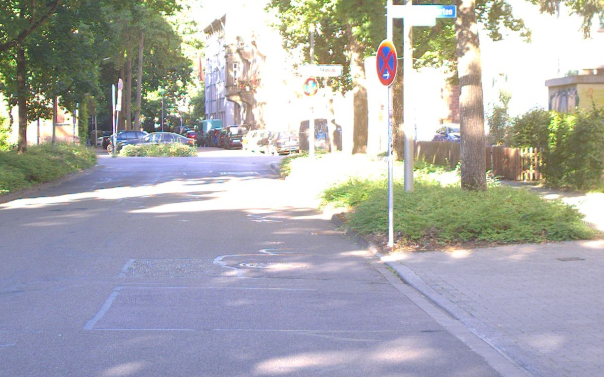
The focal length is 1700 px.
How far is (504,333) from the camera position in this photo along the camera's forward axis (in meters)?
13.3

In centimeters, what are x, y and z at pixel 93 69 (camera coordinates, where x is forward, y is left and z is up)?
(5494, 676, 383)

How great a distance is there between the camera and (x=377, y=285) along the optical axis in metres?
17.4

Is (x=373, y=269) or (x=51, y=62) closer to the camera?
(x=373, y=269)

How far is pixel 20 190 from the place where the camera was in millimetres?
40305

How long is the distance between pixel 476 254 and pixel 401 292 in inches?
177

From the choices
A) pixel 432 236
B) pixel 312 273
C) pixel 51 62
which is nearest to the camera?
pixel 312 273

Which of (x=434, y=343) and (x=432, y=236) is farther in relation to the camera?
(x=432, y=236)

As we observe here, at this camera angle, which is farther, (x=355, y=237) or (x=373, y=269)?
(x=355, y=237)

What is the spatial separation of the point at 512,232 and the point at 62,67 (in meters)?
36.1

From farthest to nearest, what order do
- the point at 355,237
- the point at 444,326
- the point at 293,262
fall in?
1. the point at 355,237
2. the point at 293,262
3. the point at 444,326

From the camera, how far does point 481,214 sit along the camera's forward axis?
73.2 ft

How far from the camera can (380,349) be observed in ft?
39.5

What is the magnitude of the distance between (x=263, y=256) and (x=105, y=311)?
261 inches

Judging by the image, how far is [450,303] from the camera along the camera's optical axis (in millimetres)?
15671

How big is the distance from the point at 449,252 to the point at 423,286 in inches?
147

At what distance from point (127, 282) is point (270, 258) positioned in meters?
3.67

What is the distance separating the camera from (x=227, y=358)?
451 inches

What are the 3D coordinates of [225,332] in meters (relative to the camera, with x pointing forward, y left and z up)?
(13.07, 0.59, -1.09)

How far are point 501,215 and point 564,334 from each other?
9.27m

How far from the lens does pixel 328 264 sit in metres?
20.0

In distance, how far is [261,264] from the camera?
19868 millimetres

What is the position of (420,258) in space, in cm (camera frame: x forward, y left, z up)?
(2077, -143, -84)
